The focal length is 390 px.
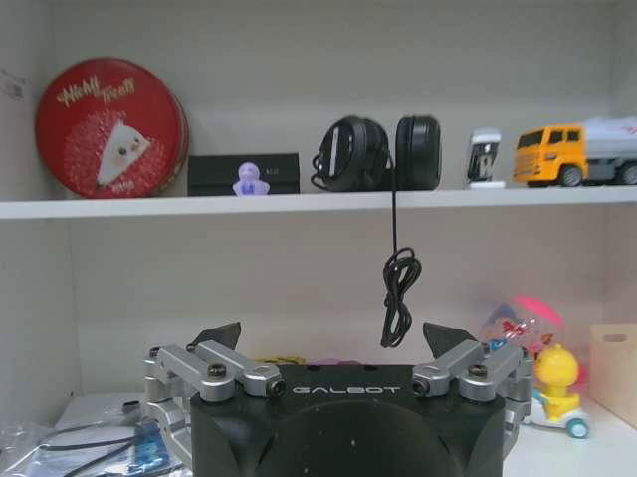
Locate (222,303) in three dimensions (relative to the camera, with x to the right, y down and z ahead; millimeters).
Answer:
(-157, 107, 674)

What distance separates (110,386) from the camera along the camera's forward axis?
0.673 metres

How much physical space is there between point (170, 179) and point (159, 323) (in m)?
0.252

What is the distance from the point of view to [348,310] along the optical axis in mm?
685

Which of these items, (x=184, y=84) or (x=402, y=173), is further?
(x=184, y=84)

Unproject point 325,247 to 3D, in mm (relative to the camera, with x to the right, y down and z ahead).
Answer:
(22, 11, 673)

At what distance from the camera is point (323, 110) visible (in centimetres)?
65.1

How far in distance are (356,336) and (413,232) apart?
8.24 inches

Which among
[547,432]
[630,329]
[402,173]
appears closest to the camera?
[402,173]

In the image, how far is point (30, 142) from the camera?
561 millimetres

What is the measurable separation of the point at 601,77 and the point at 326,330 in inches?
25.56

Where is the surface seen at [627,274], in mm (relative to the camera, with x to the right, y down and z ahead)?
(532, 56, 653)

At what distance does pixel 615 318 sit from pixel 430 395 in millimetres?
745

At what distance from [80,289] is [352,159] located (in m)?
0.521

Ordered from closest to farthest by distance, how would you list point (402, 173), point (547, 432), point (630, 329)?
point (402, 173)
point (547, 432)
point (630, 329)

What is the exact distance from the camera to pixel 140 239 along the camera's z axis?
65.7cm

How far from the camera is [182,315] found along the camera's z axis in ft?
2.205

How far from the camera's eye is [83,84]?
0.562 meters

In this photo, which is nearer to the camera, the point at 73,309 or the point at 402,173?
the point at 402,173

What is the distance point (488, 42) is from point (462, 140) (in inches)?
6.69

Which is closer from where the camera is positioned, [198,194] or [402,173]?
[402,173]

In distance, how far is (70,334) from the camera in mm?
644

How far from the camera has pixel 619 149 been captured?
0.513 m
